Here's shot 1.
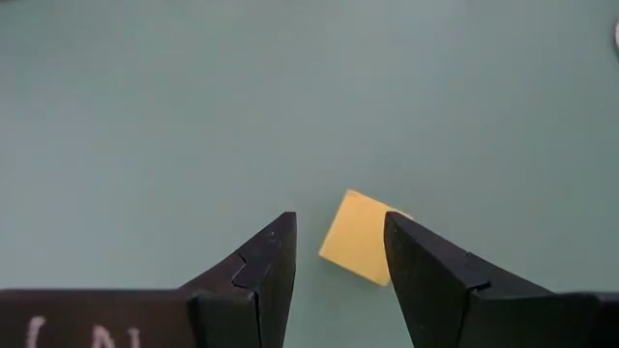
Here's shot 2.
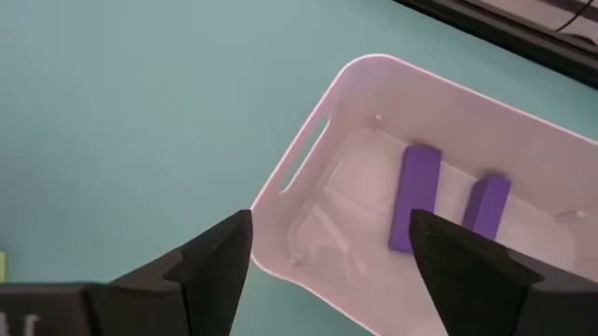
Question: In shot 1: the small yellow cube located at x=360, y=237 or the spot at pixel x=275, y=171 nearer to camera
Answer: the small yellow cube located at x=360, y=237

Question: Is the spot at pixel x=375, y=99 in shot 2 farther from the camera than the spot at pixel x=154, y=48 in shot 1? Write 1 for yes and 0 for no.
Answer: 1

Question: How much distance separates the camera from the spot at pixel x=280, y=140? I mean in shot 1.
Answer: 15.2 centimeters

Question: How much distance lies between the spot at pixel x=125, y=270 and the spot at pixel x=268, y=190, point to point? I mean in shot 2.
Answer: 15.7 centimeters

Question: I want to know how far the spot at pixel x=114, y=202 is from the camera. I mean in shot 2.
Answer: 25.7 centimeters

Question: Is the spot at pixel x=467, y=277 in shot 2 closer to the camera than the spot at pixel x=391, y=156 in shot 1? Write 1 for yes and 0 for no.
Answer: 1

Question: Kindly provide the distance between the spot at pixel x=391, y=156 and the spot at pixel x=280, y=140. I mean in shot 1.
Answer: 5.3 centimeters

